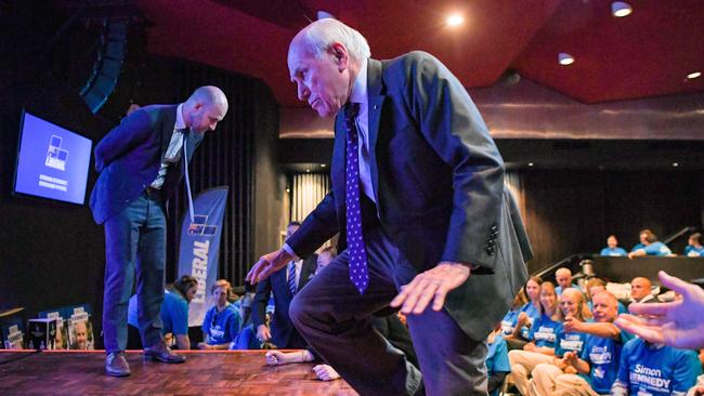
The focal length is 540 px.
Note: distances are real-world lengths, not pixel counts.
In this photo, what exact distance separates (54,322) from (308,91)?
4304 mm

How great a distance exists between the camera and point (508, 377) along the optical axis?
13.4ft

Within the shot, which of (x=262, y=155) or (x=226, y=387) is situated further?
(x=262, y=155)

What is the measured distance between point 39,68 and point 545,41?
623 cm

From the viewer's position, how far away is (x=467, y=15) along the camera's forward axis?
19.8ft

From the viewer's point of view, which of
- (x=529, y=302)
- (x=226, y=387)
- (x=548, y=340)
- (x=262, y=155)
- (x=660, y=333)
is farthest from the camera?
(x=262, y=155)

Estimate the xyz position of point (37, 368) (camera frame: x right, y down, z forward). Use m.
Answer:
(-1.42, 0.77, 2.43)

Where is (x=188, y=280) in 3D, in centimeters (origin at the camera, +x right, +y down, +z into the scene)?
(-143, 73, 470)

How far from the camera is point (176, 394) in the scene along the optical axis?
1974 millimetres

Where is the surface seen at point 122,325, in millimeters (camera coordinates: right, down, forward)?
(-1010, 561, 2367)

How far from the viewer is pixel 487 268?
4.01 feet

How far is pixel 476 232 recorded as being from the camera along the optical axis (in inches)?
45.9

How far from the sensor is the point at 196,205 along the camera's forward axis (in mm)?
7094

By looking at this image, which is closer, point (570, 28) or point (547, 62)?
point (570, 28)

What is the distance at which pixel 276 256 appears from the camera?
173cm

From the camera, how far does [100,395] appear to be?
193cm

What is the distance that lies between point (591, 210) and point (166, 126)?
35.1 feet

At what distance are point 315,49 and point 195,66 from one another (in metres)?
6.34

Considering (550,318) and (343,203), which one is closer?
(343,203)

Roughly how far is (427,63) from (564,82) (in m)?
8.73

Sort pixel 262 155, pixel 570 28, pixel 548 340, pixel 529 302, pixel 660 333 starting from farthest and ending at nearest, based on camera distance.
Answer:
pixel 262 155 > pixel 570 28 > pixel 529 302 > pixel 548 340 > pixel 660 333

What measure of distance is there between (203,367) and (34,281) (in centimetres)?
305

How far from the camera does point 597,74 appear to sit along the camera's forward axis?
8539 millimetres
